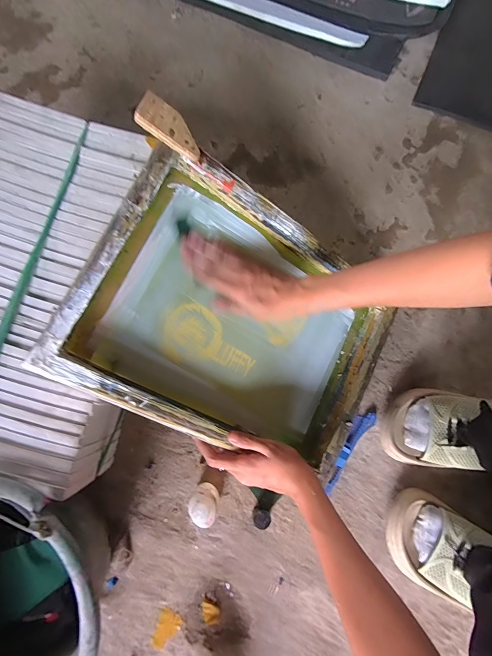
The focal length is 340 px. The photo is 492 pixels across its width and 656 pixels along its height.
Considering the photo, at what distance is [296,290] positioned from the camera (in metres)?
0.395

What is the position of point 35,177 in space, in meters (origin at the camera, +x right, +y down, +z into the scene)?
(-0.261, -0.187, 0.418)

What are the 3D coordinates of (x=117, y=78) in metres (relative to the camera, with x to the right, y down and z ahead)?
(-0.230, -0.448, 0.607)

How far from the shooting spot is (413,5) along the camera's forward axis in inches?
22.75

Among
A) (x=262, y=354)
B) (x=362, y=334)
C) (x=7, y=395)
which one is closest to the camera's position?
(x=7, y=395)

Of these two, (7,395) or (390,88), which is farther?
(390,88)

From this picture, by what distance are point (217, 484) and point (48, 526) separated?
0.218 meters

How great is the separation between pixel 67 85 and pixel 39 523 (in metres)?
0.695

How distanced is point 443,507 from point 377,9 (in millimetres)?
801

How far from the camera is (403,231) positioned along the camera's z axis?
1.857 feet

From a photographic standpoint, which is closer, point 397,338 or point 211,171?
point 211,171

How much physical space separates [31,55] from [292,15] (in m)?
0.475

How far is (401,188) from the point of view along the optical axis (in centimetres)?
58.0

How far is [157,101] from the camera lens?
345 mm

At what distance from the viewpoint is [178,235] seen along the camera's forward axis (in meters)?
0.407

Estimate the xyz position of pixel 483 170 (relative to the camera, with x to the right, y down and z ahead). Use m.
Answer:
(0.408, -0.270, 0.580)

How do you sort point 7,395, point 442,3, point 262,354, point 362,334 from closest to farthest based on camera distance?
point 7,395
point 262,354
point 362,334
point 442,3

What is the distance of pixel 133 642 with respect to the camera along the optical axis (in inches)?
17.39

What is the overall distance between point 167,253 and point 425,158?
0.494 meters

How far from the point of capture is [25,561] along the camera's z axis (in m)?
0.387

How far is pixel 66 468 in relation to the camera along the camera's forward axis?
0.350 meters

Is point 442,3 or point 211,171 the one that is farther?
point 442,3

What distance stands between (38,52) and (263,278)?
634mm
